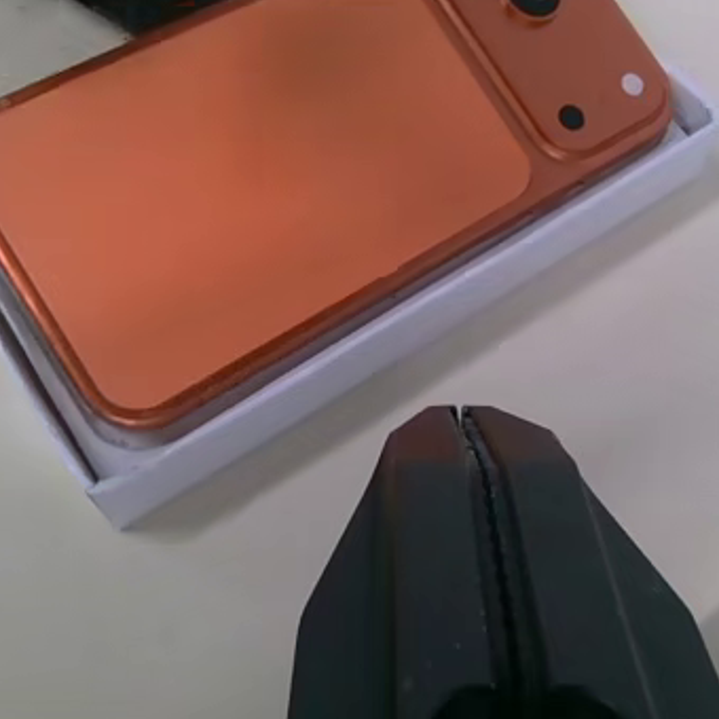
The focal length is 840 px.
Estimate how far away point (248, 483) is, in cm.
18.4
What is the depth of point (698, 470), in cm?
18.8
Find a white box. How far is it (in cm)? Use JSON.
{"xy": [127, 483], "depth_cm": 16.4}
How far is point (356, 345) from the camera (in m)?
0.180
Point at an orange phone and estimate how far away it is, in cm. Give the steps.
Location: (423, 151)
Edges: (228, 3), (405, 295)
Apparent size = √((405 - 228)² + (295 - 3)²) = 341 px
True size ≈ 7.8 cm
Distance from the camera = focal length × true size / apparent size = 840 × 7.8 / 341 = 19.2 cm
